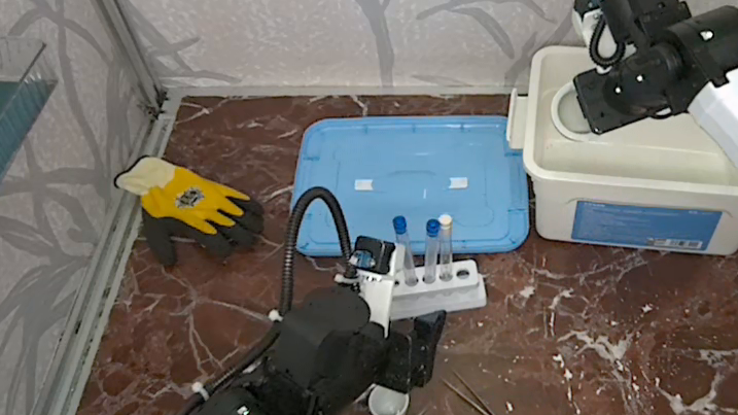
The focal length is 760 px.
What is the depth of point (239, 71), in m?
1.268
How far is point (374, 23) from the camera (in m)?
1.197
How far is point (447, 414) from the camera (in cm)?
90.6
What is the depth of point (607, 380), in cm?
93.2
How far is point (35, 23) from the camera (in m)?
0.987
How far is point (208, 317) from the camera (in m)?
0.991
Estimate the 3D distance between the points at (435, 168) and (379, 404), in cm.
37.3
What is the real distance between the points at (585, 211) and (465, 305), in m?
0.200
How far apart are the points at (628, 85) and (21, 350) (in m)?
0.814
